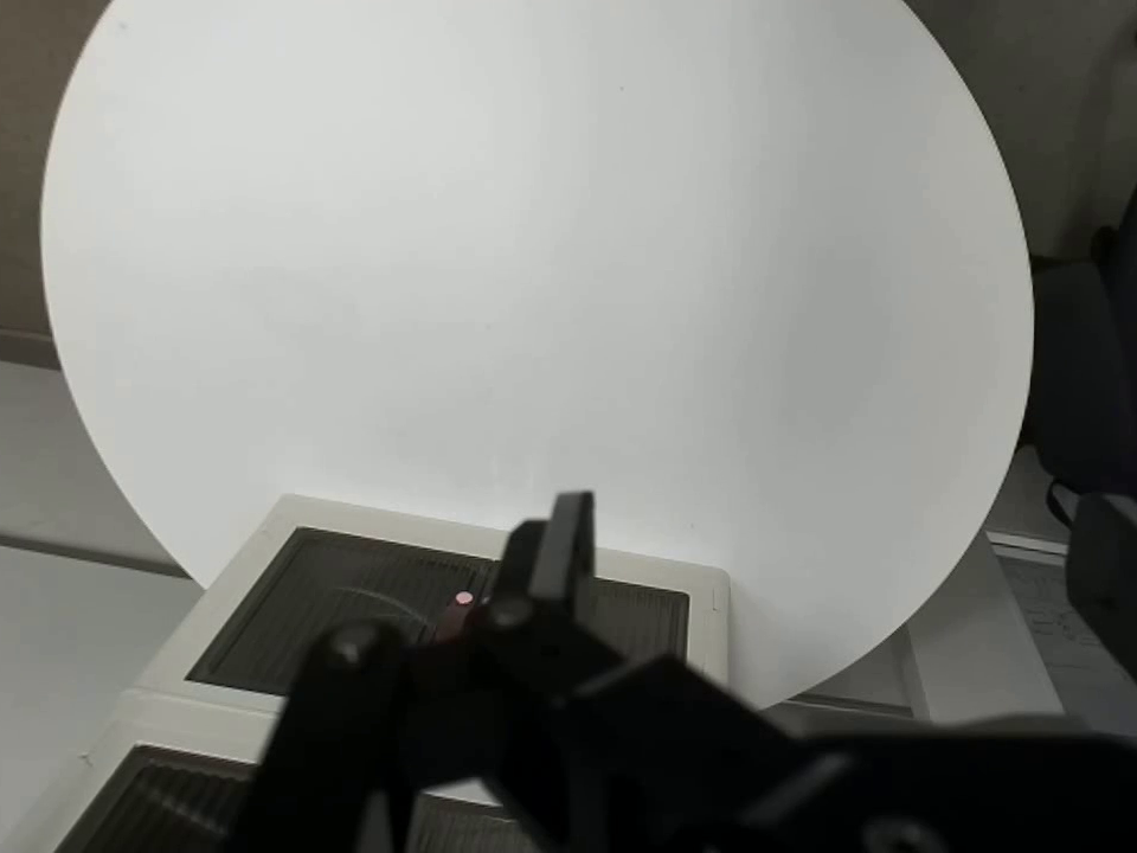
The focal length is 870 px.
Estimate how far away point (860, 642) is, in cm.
97.2
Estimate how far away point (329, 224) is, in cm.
76.1
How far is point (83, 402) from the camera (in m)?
0.878
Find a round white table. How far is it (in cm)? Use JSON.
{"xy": [547, 273], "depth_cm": 76.7}
